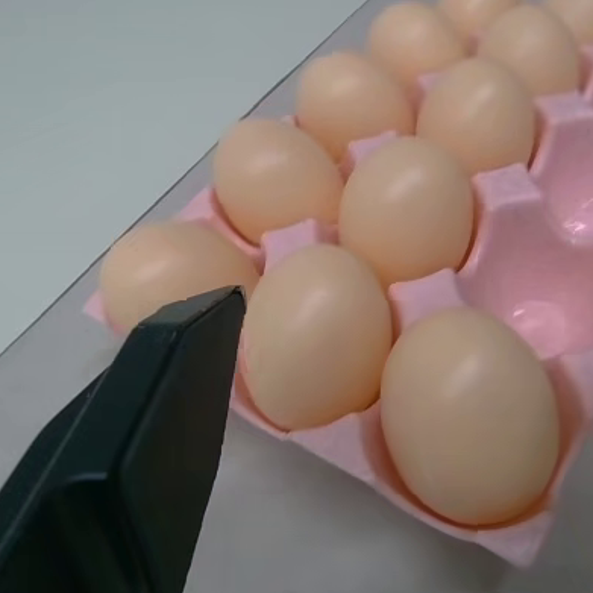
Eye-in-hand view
distance camera the egg
11.8 cm.
Do you know how wide the egg is?
3.8 cm.
